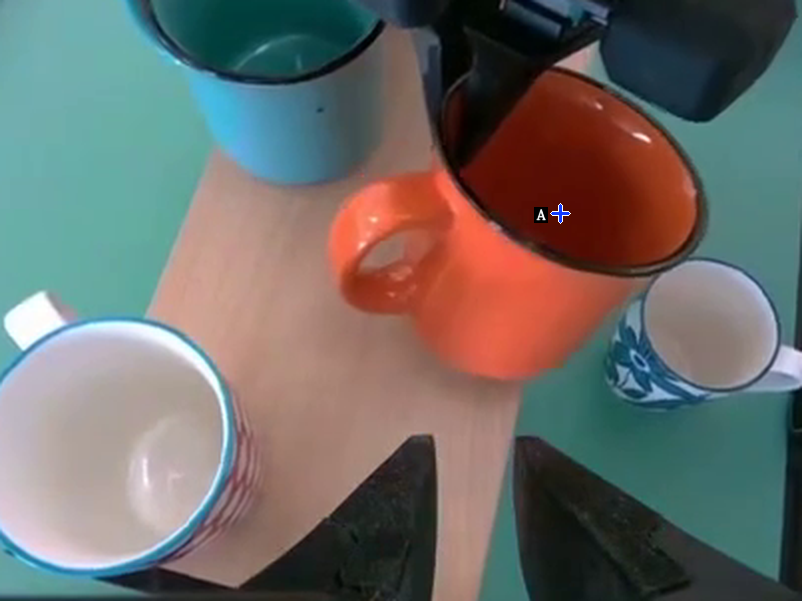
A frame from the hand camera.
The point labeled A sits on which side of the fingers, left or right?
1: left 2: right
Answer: 2
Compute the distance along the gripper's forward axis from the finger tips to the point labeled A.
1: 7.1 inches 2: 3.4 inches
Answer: 1
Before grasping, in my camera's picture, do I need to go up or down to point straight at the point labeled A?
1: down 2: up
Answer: 2
